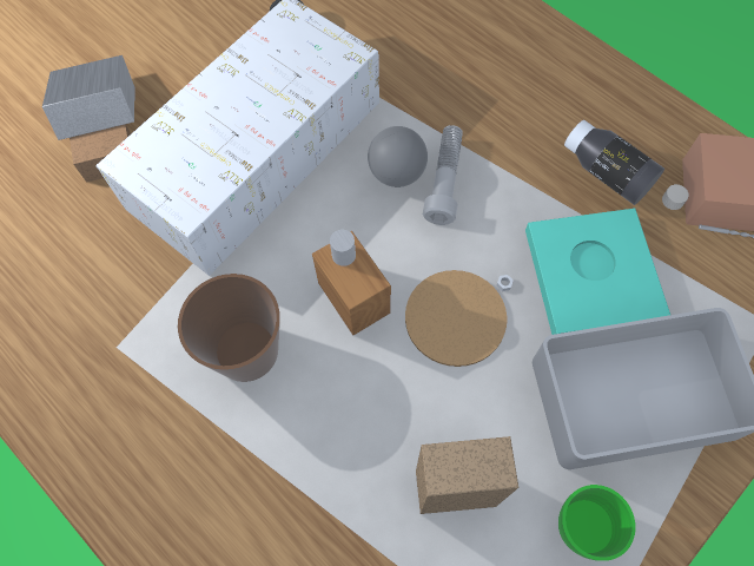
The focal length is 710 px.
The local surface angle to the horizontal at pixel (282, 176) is 90 deg.
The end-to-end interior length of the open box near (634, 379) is 15.0 centimetres.
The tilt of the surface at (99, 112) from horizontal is 65 deg.
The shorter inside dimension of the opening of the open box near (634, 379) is 9.4 centimetres.
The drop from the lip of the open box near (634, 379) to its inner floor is 4.5 centimetres.
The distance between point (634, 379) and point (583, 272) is 10.2 centimetres.
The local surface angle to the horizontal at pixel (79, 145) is 0 deg.
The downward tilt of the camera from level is 66 deg.
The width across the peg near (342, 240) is 2.0 centimetres.
